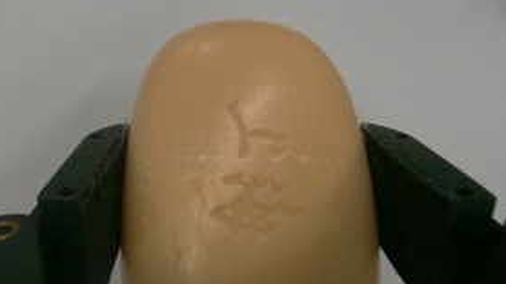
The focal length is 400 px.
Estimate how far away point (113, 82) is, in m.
0.17
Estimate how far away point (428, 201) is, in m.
0.07
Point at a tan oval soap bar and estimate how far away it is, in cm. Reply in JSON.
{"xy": [252, 246], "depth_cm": 7.3}
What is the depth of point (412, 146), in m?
0.09
